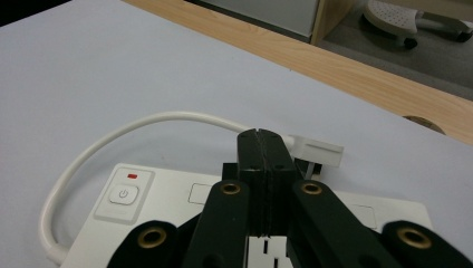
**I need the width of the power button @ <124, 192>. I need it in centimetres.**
~1.2cm

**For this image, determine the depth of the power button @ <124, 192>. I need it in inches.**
~6.4in

